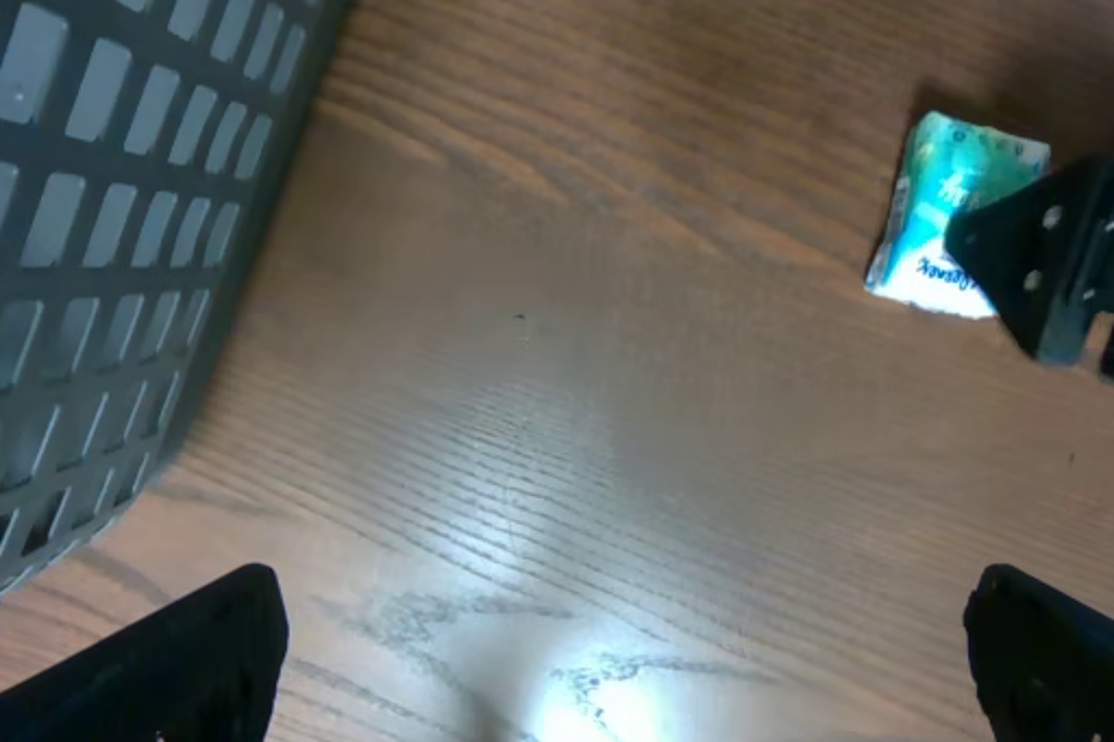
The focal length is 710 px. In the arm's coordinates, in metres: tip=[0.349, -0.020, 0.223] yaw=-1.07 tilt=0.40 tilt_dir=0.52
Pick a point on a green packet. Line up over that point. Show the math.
Green packet: pixel (969, 164)
Where the gripper would land: (622, 402)
Error right in the image: about 0.139 m
Error up in the image: about 0.102 m
Image right, in the arm's axes = (cos(yaw), sin(yaw)) = (cos(-1.07), sin(-1.07)) = (0.480, -0.877)
Image up, in the arm's axes = (-sin(yaw), cos(yaw)) = (0.877, 0.480)
Move = error right * image right + error up * image up = 0.139 * (0.480, -0.877) + 0.102 * (0.877, 0.480) = (0.156, -0.073) m
Target = tip + move = (0.349, -0.020) + (0.156, -0.073) = (0.505, -0.093) m
Length of the move = sqrt(0.156^2 + (-0.073)^2) = 0.172 m
Already lined up (within 0.02 m)? 0.172 >= 0.02, so no
